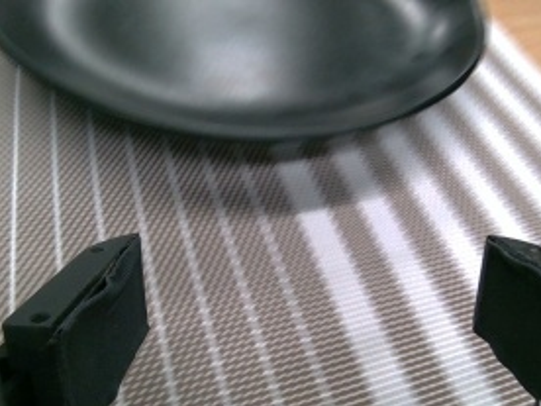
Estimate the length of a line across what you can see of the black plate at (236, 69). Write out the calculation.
Real size ~ 15.2 cm
Edge pixels: (28, 69), (471, 69)
Apparent size = 471 - 28 = 443 px
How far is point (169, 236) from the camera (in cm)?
13.5
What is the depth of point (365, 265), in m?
0.136
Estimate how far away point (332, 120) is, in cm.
14.3
